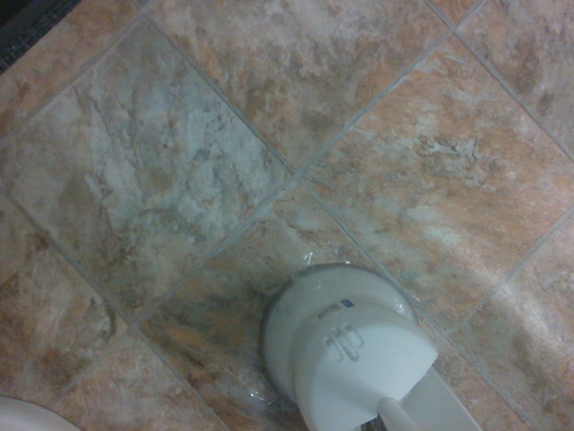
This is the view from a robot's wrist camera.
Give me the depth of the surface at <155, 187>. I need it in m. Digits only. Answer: 0.477
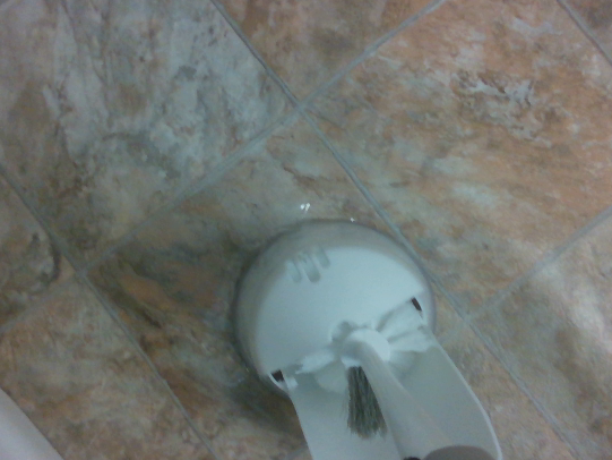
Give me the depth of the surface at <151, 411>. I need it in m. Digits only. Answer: 0.478
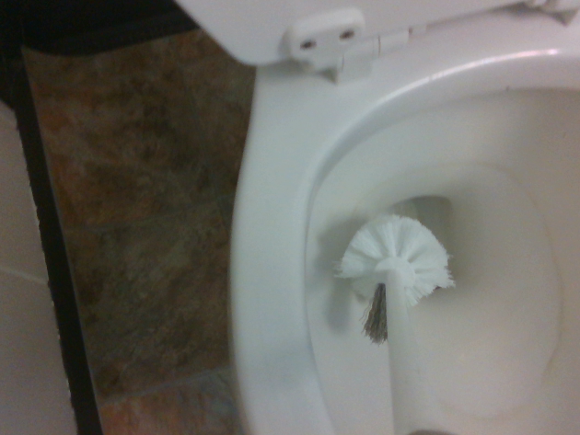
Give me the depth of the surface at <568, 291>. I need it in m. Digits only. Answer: 0.428
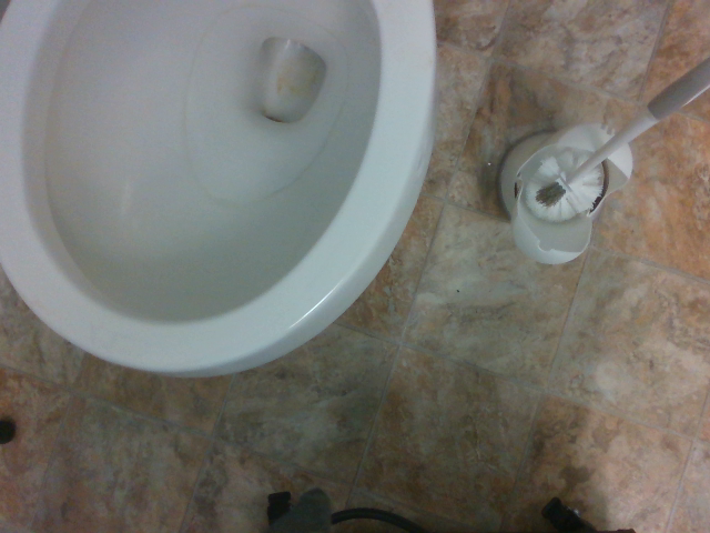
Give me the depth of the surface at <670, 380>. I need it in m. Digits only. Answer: 0.850
